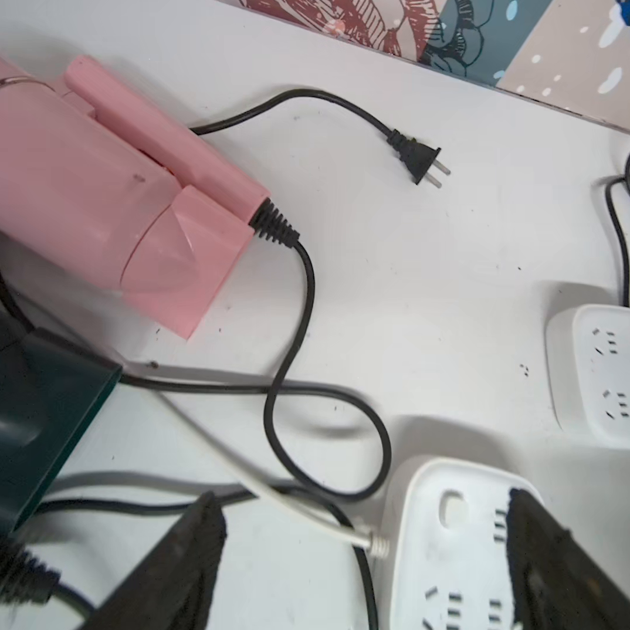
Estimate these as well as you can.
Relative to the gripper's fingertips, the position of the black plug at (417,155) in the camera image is higher.
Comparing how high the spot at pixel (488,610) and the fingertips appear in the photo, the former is lower.
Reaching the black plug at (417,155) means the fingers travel 42 millimetres to the right, 36 millimetres up and 245 millimetres forward.
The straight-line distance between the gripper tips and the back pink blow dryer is 182 millimetres.
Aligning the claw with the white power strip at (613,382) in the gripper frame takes 180 millimetres to the right and 99 millimetres down.
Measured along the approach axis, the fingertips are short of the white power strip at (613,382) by 162 millimetres.
